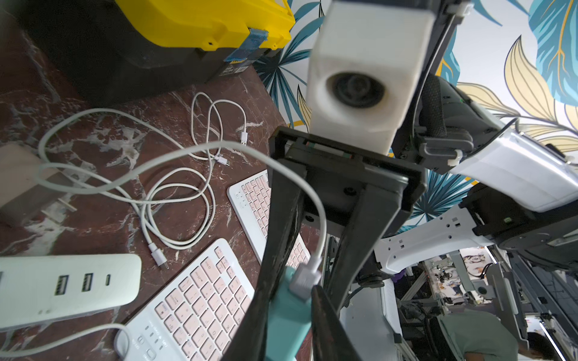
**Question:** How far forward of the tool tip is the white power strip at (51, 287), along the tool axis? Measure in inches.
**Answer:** 1.4 inches

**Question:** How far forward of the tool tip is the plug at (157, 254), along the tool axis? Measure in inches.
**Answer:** 4.1 inches

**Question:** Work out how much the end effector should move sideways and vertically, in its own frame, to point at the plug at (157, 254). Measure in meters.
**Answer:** Left: 0.145 meters, down: 0.083 meters

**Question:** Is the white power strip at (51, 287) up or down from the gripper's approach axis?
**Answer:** Down

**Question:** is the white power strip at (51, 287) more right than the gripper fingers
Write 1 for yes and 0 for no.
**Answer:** 0

